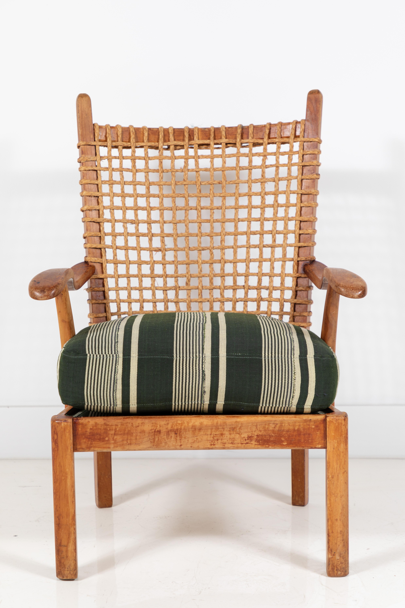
### I want to know how far the green striped cushion at (196, 366) is from the camera. Answer in centimetres. Answer in a sentence.
From the look of it, the green striped cushion at (196, 366) is 163cm from the camera.

### Which is farther away in this picture, the wooden armchair or the chair seat frame? Answer in a sentence.
Comparing the chair seat frame and the wooden armchair, the more distant object is the wooden armchair.

### Where along the depth axis is point (367, 368), counting from the camera? Answer in centimetres. Answer in a sentence.
From where the picture was taken, point (367, 368) is about 258cm away.

### the depth at the chair leg at (337, 495)? Answer in centimetres. Answer in a sentence.
The distance from the camera to the chair leg at (337, 495) is 168cm.

